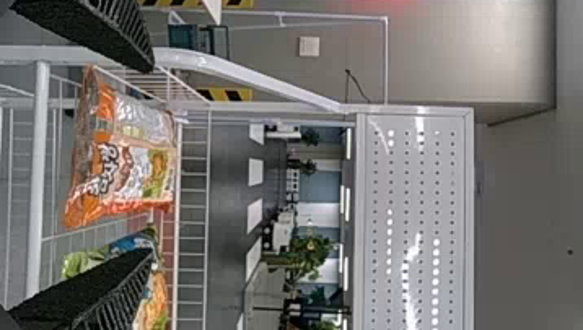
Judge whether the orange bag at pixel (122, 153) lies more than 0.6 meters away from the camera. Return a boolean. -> False
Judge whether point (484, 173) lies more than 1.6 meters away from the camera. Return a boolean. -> True
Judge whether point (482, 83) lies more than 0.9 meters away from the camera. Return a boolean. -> True
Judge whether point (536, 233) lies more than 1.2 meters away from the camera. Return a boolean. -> True
